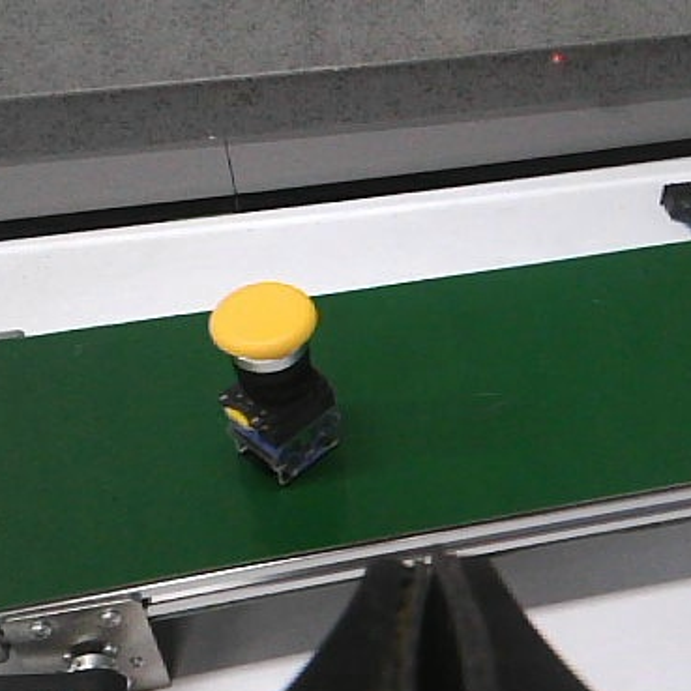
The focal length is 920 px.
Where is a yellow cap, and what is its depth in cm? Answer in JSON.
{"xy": [266, 319], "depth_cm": 32.3}
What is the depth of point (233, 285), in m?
0.559
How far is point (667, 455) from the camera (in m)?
0.376
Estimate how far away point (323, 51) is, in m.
0.557
